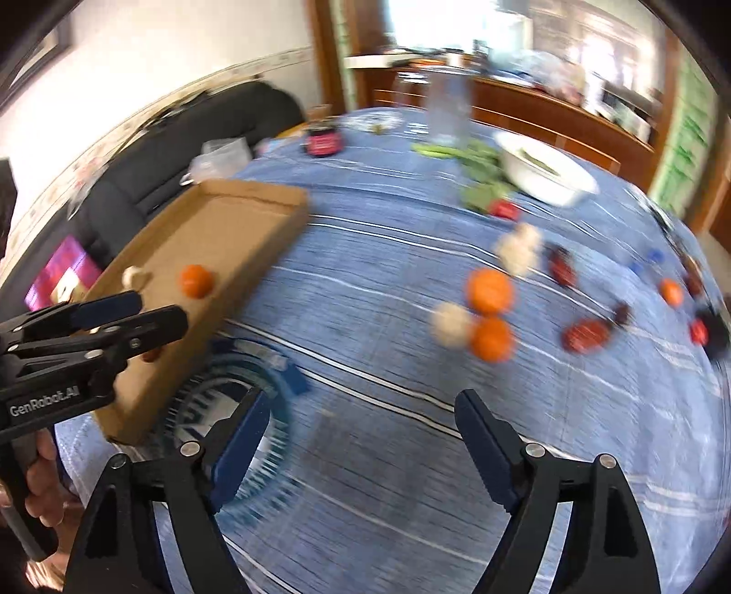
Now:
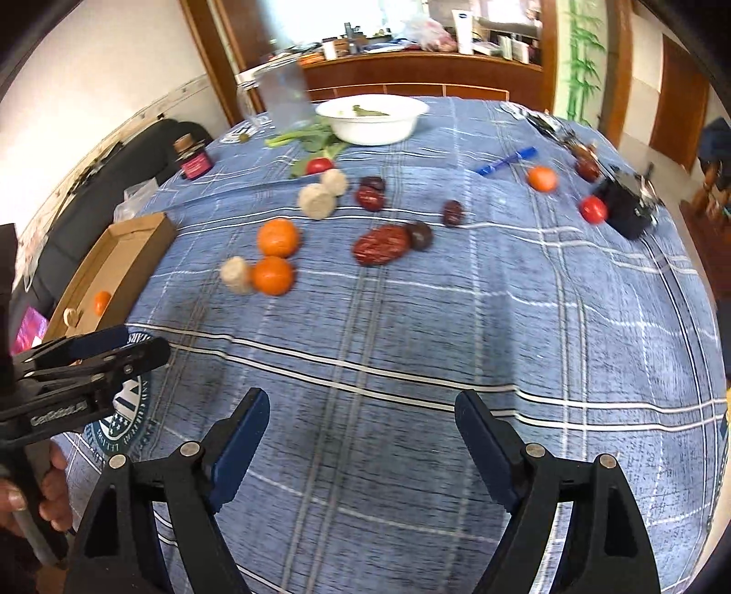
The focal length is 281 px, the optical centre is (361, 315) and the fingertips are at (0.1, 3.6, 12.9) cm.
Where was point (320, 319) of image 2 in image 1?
[532, 399]
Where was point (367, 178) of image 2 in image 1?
[554, 245]
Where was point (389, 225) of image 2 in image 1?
[595, 320]
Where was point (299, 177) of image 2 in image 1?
[485, 214]
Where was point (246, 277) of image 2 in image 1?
[467, 333]
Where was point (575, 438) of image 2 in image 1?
[660, 518]
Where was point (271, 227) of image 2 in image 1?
[490, 279]
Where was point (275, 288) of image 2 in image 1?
[498, 356]
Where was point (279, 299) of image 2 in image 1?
[493, 367]
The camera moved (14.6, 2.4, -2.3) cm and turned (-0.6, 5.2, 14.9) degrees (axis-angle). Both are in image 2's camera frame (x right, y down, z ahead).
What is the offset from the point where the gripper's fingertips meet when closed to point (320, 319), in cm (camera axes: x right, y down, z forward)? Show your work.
In image 1: (532, 399)
Lens distortion: too large to triangulate
Depth ≈ 19.9 cm
Right of the camera = (x - centre x) × depth / focal length = (320 - 361) × 19.9 / 281 = -2.9 cm
Down from the camera = (y - centre y) × depth / focal length = (319 - 315) × 19.9 / 281 = 0.3 cm
Offset = (right, down, depth) - fingertips = (-2.9, 0.3, 19.9) - (0.1, 3.6, 12.9) = (-3.0, -3.3, 7.0) cm
If I closed now, would that point be between the fingertips? no
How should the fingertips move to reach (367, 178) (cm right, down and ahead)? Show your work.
In image 1: (554, 245)
Lens distortion: too large to triangulate
Depth ≈ 26.1 cm
Right of the camera ≈ 0.6 cm
Down from the camera ≈ -13.9 cm
Offset = (right, down, depth) - fingertips = (0.6, -13.9, 26.1) - (0.1, 3.6, 12.9) = (0.5, -17.5, 13.2) cm
If I closed now, would that point be between the fingertips? no
